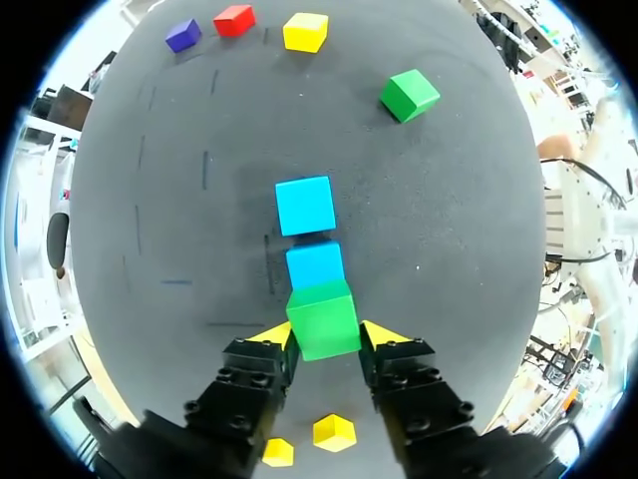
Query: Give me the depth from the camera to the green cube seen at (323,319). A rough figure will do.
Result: 9 cm.
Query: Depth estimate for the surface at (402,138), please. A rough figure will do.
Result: 14 cm.
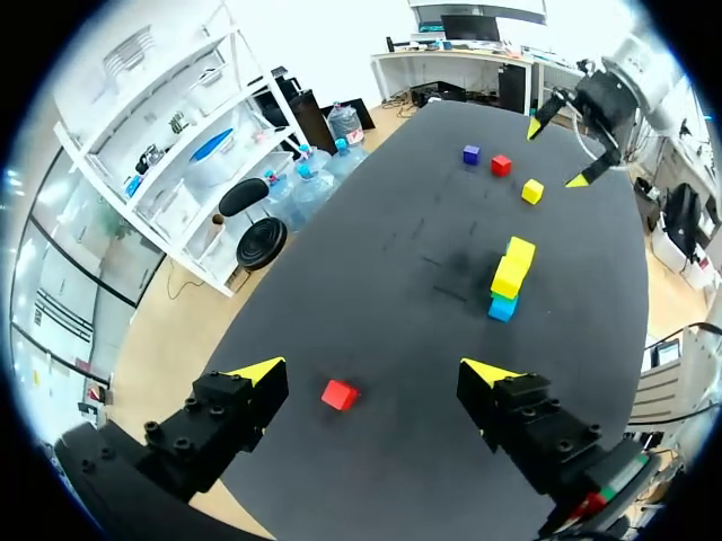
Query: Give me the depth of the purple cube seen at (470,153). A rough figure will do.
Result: 41 cm.
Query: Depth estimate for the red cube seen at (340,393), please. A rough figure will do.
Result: 26 cm.
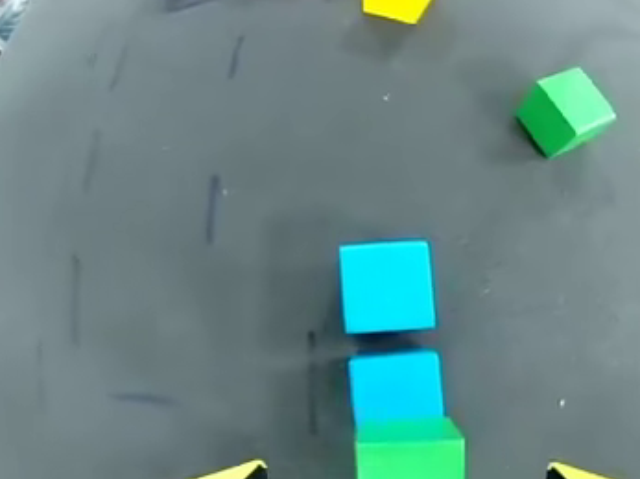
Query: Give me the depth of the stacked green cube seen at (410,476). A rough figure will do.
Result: 9 cm.
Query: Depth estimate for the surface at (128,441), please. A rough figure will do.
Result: 16 cm.
